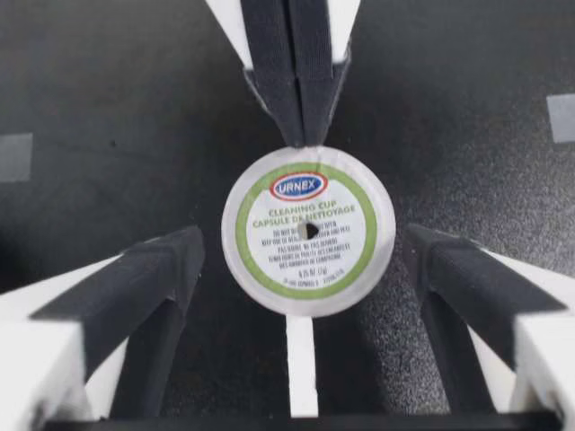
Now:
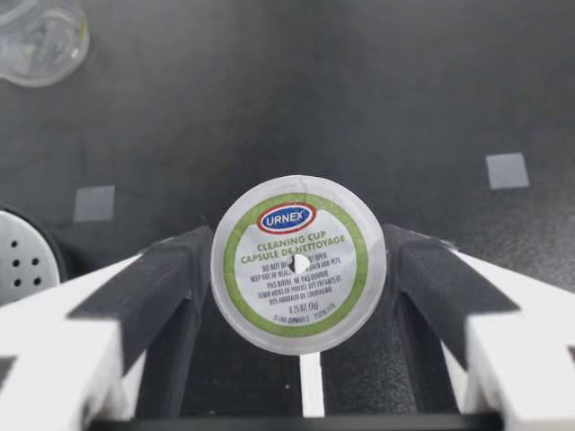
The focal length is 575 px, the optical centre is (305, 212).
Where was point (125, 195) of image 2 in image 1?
[48, 147]
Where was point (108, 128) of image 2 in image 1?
[22, 52]
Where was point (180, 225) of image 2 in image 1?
[125, 190]
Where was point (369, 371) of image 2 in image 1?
[385, 392]
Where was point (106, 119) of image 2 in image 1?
[19, 40]
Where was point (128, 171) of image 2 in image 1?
[51, 113]
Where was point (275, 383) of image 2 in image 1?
[257, 409]
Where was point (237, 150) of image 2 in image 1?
[203, 84]
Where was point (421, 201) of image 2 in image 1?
[457, 158]
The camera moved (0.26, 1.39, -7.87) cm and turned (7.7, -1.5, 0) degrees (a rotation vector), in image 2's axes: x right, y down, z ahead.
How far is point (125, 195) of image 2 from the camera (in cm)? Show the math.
Match in image 1: (48, 147)
Lens distortion: small
Corrected for the turn = (48, 147) rotated by (-7.7, 1.5, 0) degrees = (67, 225)
Parallax in x = 67 - 125 = -58 px
Pixels from centre = 67 - 305 = -238 px
Depth = (focal length * move right - pixels from centre * move ahead) / parallax = (575 * 0.26 - (-238) * (-7.87)) / (-58) = (149.5 - 1873.06) / (-58) = -1723.56 / (-58) = 29.7 cm
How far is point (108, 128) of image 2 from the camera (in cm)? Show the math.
Match in image 1: (22, 52)
Lens distortion: small
Corrected for the turn = (22, 52) rotated by (-7.7, 1.5, 0) degrees = (48, 134)
Parallax in x = 48 - 108 = -60 px
Pixels from centre = 48 - 305 = -257 px
Depth = (focal length * move right - pixels from centre * move ahead) / parallax = (575 * 0.26 - (-257) * (-7.87)) / (-60) = (149.5 - 2022.59) / (-60) = -1873.09 / (-60) = 31.2 cm
